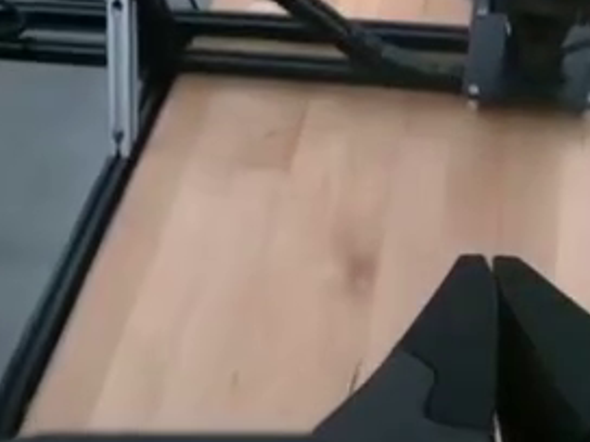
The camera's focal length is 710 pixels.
Given 40 cm, is the surface at x=395, y=204 nearer the camera than that? no
How far away from the viewer does the surface at x=319, y=94 sit (centimetres)? Just the number. 69.8
Is the surface at x=96, y=61 nearer the camera than the surface at x=105, y=406 is? no
From where this photo was taken, how far away is the surface at x=391, y=330 (centimetres)? Just the number. 54.5
Does the surface at x=96, y=57 appear deeper in the image than the surface at x=83, y=384? yes
